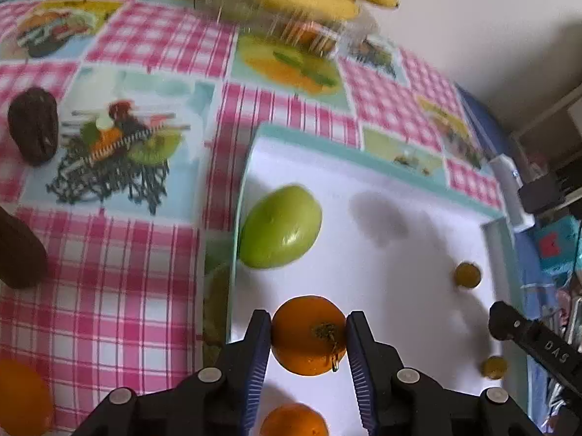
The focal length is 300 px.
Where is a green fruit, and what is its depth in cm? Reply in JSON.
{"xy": [280, 226], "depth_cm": 14.8}
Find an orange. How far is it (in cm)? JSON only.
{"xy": [307, 334], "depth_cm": 11.0}
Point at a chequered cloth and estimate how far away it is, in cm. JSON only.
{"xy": [163, 41], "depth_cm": 19.3}
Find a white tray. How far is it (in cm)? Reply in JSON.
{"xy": [398, 198], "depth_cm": 24.7}
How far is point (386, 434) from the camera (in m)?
0.062
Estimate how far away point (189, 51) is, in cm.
20.0
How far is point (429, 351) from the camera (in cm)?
20.7
